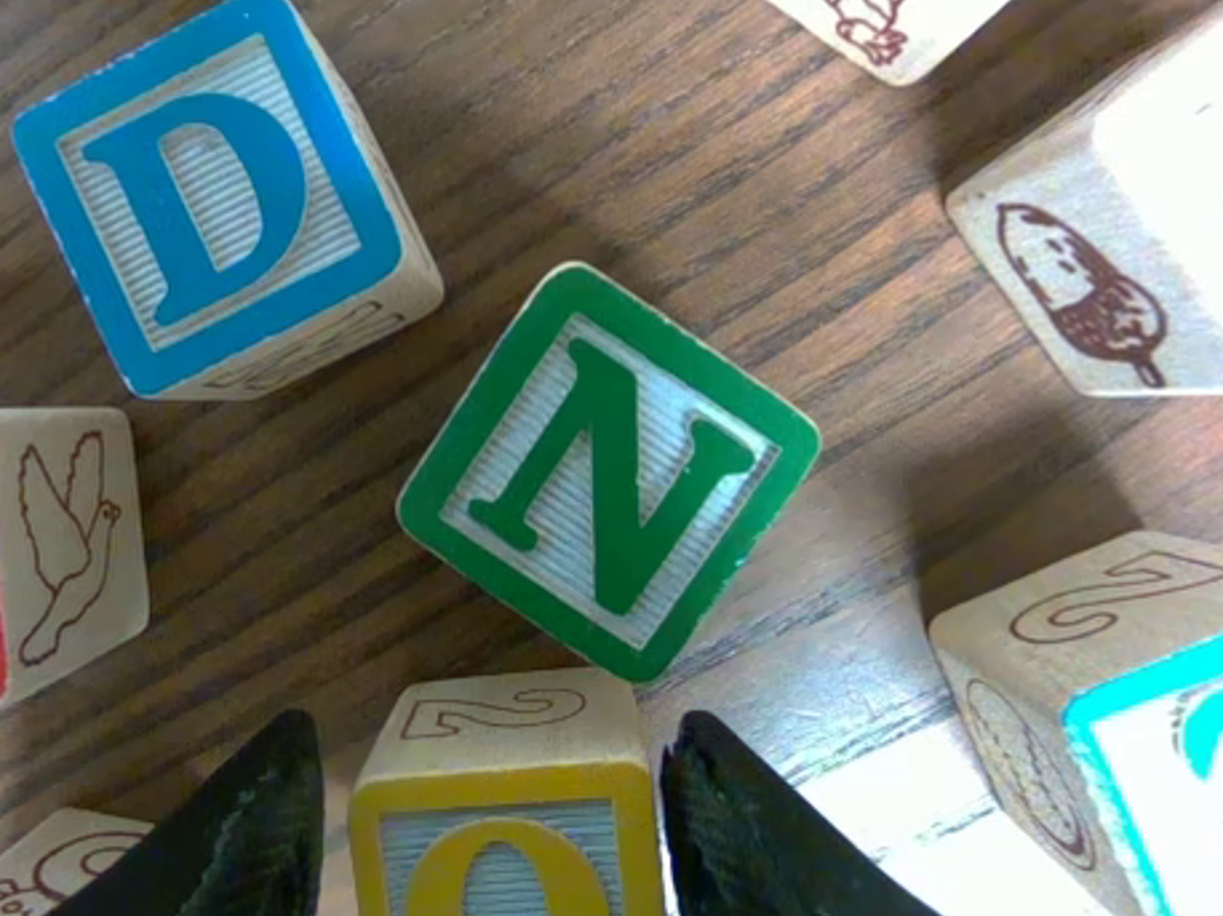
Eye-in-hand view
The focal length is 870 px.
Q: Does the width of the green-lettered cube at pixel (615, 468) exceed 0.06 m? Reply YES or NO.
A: NO
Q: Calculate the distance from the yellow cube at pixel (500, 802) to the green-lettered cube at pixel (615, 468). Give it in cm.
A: 3.2 cm
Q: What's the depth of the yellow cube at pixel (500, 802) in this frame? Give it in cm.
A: 8.0 cm
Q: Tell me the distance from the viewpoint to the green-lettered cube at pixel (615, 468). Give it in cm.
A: 7.9 cm
